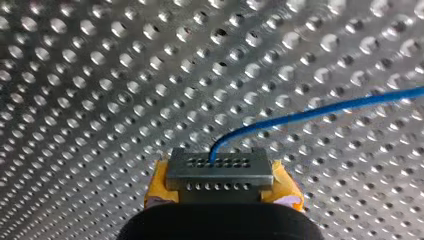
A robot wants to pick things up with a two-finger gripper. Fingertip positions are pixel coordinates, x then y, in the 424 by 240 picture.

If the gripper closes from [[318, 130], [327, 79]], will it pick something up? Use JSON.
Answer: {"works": false, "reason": "slips"}

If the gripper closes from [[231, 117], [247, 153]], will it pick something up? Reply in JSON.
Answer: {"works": false, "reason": "finger_hits_object"}

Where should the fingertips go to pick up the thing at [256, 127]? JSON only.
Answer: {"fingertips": [[248, 89], [267, 131]]}

